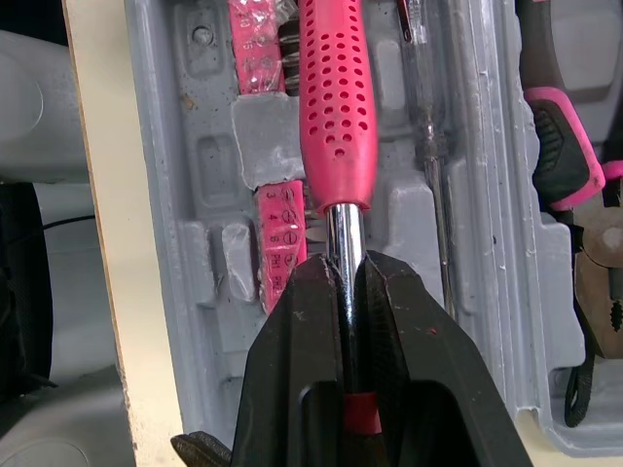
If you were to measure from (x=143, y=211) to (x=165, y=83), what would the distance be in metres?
0.05

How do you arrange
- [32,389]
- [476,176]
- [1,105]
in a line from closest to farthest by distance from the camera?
[476,176], [1,105], [32,389]

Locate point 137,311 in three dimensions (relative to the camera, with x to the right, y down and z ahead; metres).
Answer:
(-0.074, 0.033, 0.159)

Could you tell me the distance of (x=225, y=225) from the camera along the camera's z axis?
14.0 centimetres

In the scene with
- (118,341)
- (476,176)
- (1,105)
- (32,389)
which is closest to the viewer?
(476,176)

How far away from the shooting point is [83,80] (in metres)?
0.15

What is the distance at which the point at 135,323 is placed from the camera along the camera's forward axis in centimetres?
16.0

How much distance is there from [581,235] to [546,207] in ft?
0.05

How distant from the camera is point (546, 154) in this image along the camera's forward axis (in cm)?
13.2

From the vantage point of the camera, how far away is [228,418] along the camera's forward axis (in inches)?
5.84

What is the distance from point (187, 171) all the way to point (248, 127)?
0.101ft

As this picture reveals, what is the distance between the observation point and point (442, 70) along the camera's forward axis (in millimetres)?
135

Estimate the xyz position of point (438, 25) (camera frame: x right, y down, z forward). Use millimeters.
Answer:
(45, -74, 134)

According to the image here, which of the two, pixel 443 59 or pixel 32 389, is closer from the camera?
pixel 443 59

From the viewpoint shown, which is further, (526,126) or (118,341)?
(118,341)

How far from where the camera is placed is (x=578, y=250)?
13.3 centimetres

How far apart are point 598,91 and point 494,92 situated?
41 millimetres

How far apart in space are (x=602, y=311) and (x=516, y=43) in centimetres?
9.9

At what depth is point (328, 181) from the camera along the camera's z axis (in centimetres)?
9.7

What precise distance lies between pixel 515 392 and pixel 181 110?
0.16m

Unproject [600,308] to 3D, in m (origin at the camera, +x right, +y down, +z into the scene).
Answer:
(0.102, 0.027, 0.133)

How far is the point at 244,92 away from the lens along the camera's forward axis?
13.3cm
